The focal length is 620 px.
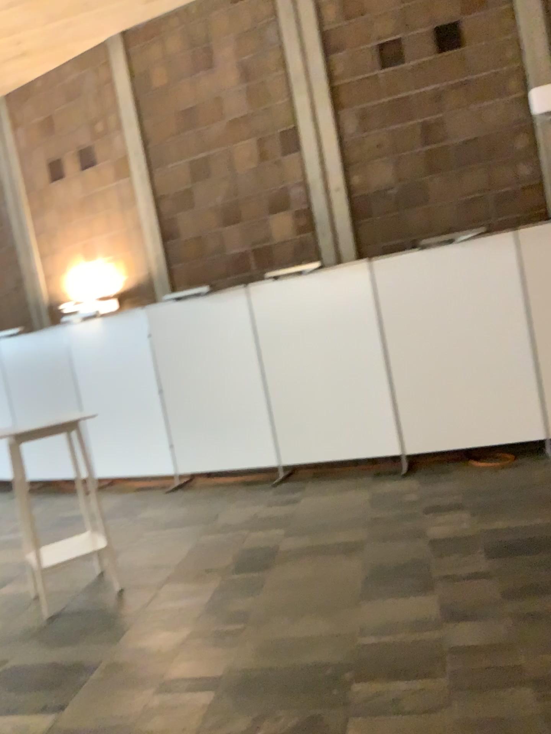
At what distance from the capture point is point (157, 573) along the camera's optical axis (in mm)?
4141

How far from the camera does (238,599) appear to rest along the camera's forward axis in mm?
3574

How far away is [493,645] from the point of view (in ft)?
8.79

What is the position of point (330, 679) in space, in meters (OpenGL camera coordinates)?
(0.24, -1.38, -2.66)

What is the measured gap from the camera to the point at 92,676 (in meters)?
3.02

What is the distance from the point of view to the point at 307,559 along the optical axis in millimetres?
3973

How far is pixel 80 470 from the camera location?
4.01m

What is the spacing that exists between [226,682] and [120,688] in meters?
0.52

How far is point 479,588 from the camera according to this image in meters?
3.18

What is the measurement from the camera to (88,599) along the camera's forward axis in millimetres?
3969

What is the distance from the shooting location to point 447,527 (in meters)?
4.06

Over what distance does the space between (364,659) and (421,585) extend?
705mm

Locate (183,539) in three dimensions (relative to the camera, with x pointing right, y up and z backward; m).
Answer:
(-0.70, -1.38, -4.74)

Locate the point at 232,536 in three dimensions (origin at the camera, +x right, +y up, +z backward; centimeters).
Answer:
(-31, -133, -464)
